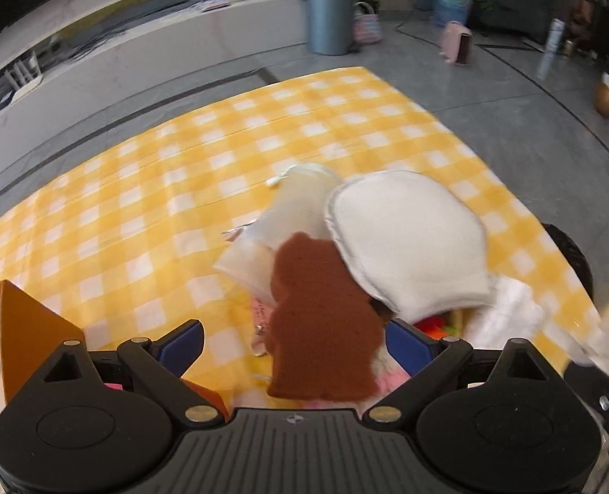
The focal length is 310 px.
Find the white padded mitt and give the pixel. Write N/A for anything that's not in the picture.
(406, 237)
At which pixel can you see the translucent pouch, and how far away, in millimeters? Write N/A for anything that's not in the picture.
(289, 216), 256 millimeters
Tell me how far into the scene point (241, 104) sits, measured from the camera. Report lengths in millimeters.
421 millimeters
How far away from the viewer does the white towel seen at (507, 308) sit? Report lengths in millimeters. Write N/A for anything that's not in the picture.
193 millimeters
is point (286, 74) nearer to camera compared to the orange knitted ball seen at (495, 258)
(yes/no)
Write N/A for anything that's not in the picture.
N/A
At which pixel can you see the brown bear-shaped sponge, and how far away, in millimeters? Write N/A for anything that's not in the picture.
(322, 321), 184 millimeters
